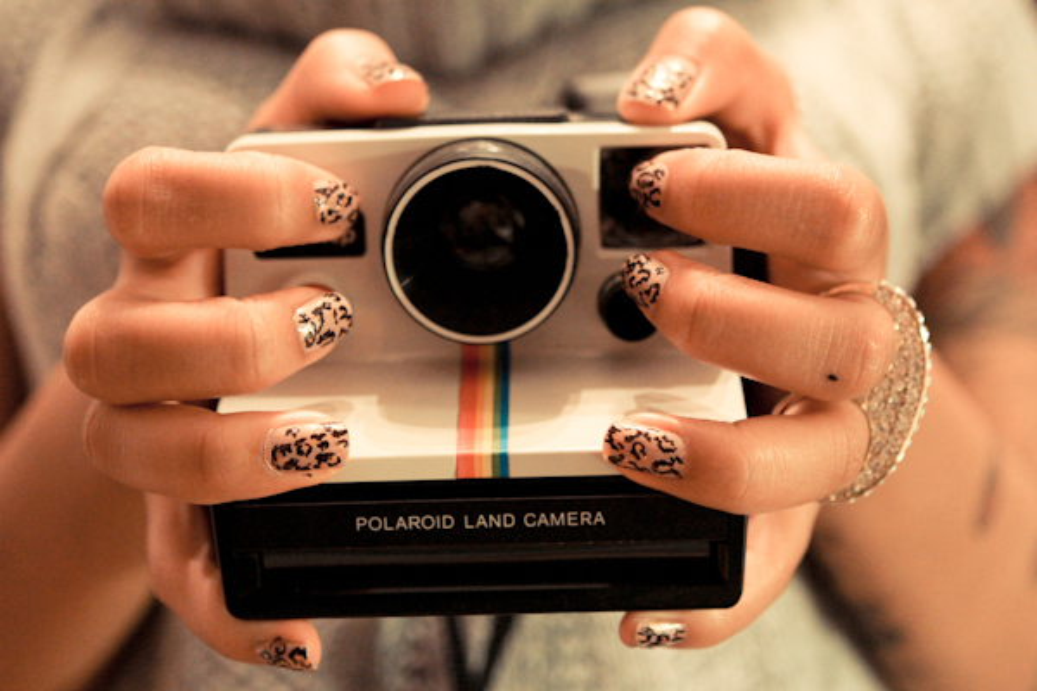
Camera distance of the white camera body located at column 541, row 349?
=> 0.197 meters
how far away is the polaroid camera located at column 483, row 384 from the camera lens located at column 481, row 240
=> 0.030 meters
Where along the depth axis is the polaroid camera located at column 483, row 384, counting from the camera?
=> 0.187 meters
how far apart the white camera body located at column 541, row 349 and pixel column 669, row 455
=> 0.041 meters
Distance of the camera lens located at column 481, row 240 from the lens?
=> 0.190 meters
i need the depth for pixel column 669, row 455
=> 0.170 meters
Work out how far pixel column 647, row 496 is from the camera's viewpoint.
=> 0.178 meters
Can you tell how far pixel column 621, row 488 is from the camera?
=> 0.177 meters
